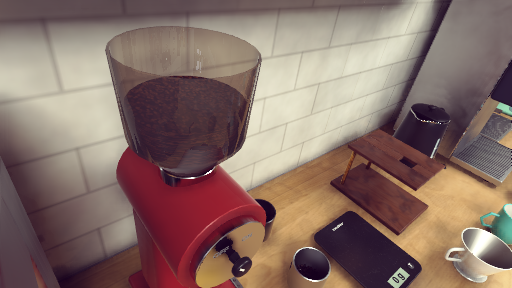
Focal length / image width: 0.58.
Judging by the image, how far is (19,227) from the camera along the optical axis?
29.7 cm

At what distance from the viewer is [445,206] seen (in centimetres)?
94.1

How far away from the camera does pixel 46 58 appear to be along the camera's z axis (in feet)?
1.30

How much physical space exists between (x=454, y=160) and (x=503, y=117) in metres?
0.66

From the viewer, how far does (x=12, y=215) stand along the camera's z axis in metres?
0.28

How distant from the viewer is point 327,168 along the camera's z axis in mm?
1021

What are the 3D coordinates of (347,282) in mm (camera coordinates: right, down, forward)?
(208, 314, 687)

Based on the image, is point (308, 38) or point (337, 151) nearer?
point (308, 38)

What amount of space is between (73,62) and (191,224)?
28.2cm

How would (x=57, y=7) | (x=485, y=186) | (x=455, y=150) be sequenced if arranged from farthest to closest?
1. (x=455, y=150)
2. (x=485, y=186)
3. (x=57, y=7)

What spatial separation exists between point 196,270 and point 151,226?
8.8cm

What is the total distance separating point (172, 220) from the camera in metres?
0.37

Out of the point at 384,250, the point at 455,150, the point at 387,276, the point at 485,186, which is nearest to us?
the point at 387,276

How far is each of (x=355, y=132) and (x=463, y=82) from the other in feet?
1.27

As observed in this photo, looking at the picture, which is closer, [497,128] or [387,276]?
[387,276]

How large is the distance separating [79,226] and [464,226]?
99.2cm

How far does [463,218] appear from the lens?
90.7 cm

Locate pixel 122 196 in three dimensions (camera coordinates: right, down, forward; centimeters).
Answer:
(-26.4, 10.4, 60.0)

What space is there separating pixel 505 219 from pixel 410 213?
233 millimetres

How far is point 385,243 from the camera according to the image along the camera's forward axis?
76.9 cm

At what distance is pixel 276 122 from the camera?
80.2cm

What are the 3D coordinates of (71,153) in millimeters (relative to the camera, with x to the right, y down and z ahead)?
(-297, 15, 487)

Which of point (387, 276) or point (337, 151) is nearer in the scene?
point (387, 276)
